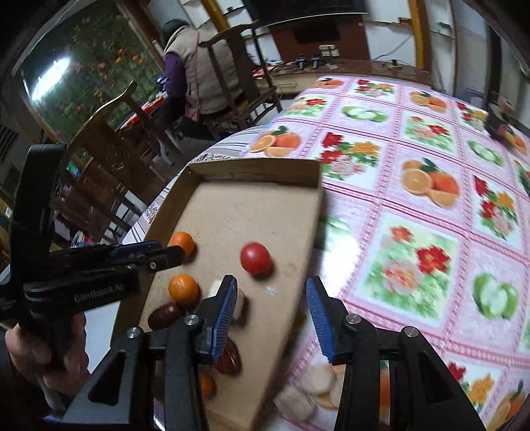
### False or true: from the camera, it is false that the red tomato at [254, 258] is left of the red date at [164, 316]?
true

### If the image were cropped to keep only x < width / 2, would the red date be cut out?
no

